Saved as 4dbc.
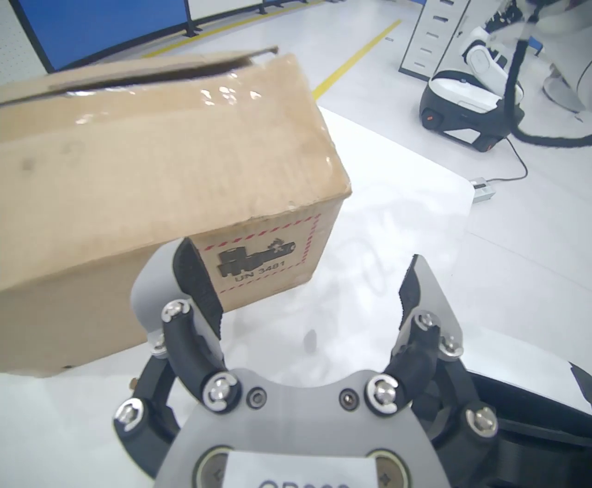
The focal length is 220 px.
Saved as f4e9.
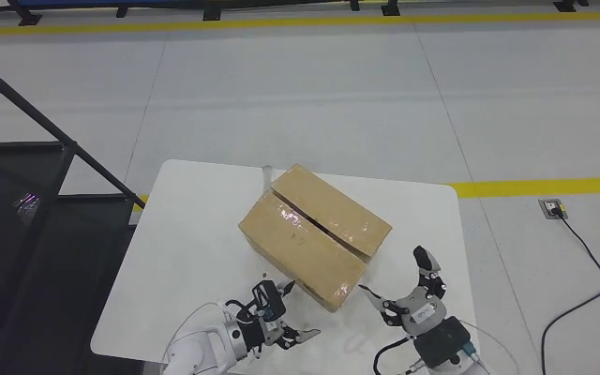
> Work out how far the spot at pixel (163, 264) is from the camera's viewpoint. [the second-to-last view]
About 8.7 centimeters
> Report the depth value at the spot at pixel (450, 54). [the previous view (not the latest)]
About 196.3 centimeters
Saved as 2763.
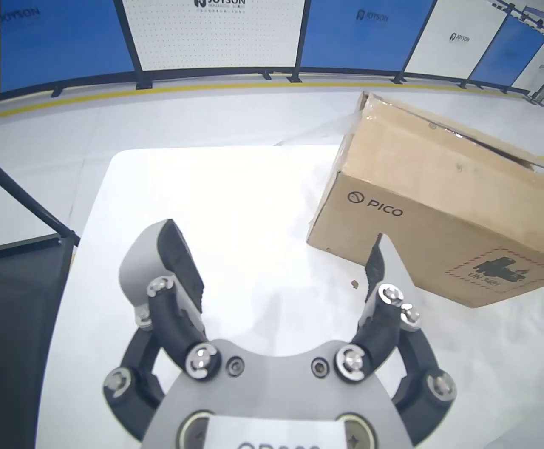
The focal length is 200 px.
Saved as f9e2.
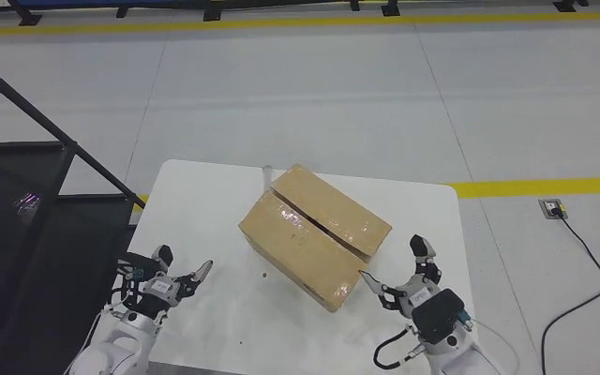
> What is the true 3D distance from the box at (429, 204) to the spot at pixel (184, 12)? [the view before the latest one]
About 225.7 centimeters
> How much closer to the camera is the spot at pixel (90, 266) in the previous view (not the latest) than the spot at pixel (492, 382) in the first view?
20.1 centimeters
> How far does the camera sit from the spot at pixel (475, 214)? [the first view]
About 124.8 centimeters
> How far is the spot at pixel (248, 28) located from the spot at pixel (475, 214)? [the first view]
About 308.5 centimeters
